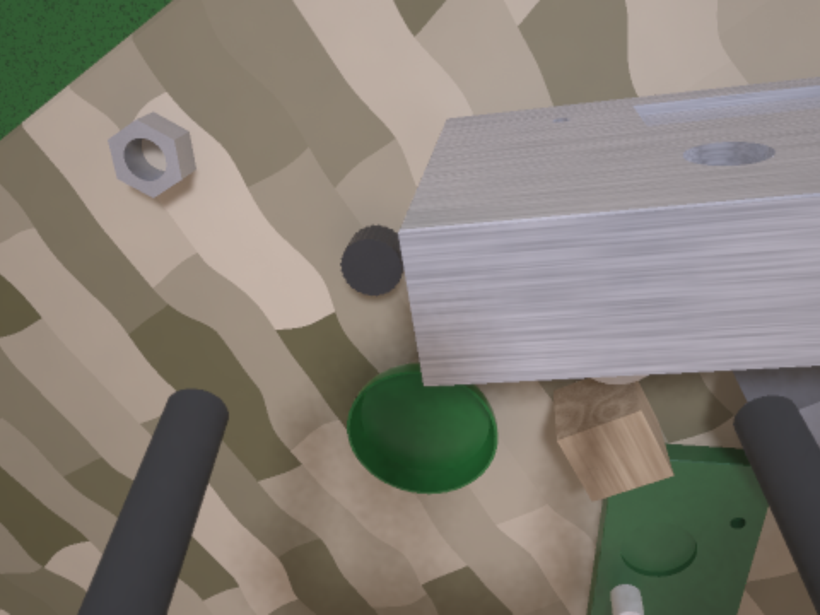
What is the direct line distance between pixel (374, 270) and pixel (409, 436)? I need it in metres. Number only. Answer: 0.089
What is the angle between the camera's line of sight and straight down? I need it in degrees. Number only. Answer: 29
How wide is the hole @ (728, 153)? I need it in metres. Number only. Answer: 0.021
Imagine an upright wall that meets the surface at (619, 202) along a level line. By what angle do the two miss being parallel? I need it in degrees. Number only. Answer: 1
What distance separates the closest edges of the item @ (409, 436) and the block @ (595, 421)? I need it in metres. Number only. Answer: 0.025
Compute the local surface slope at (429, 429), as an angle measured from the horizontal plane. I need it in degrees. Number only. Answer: 0
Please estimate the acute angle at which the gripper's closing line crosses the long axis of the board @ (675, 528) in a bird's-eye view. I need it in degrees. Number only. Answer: 89
